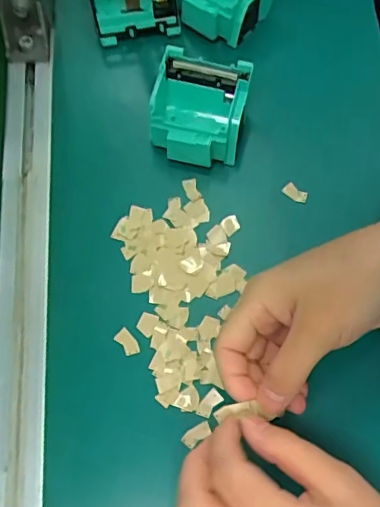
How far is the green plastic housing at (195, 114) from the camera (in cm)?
40.0
